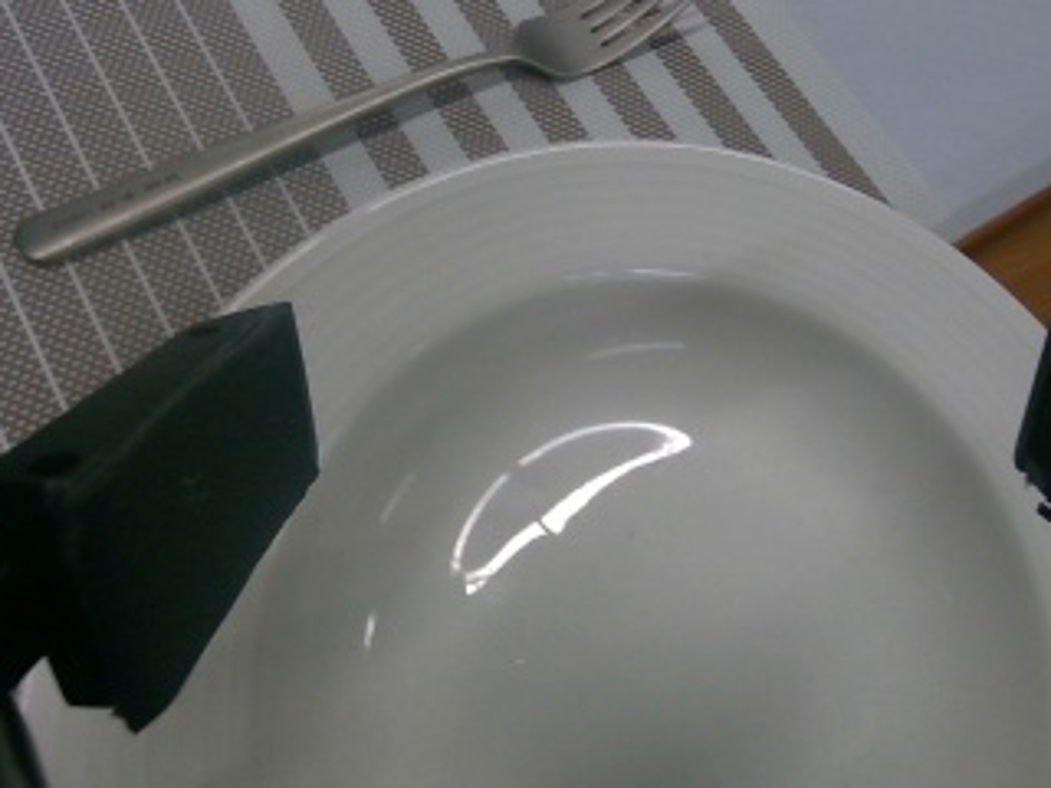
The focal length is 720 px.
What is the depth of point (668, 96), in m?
0.21
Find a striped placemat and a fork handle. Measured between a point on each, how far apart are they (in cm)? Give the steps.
Striped placemat: at (80, 90), depth ~ 17.7 cm
Fork handle: at (159, 188), depth ~ 16.9 cm
Offset in the image plane ~ 3.7 cm
Depth offset = 17.7 - 16.9 = 0.8 cm
Total distance = sqrt(offset in the image plane**2 + depth offset**2) = sqrt(3.7**2 + 0.8**2) = 3.8 cm
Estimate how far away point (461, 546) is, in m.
0.15
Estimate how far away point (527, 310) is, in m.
0.15
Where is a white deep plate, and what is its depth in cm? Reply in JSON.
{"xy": [665, 559], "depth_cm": 15.9}
